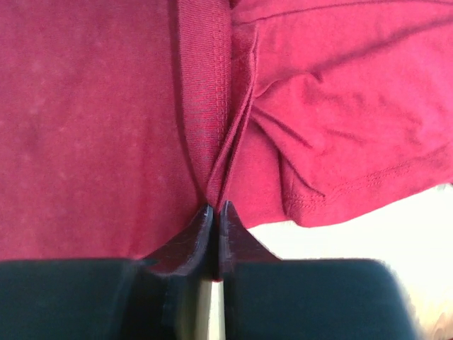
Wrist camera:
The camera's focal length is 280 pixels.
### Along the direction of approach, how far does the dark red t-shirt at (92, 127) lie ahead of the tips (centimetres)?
3.1 cm ahead.

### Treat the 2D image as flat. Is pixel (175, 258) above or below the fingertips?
In the 2D image, pixel (175, 258) is below the fingertips.

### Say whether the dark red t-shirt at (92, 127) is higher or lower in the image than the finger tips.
In the image, the dark red t-shirt at (92, 127) appears higher than the finger tips.

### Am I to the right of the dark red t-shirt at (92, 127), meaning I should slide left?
Yes.

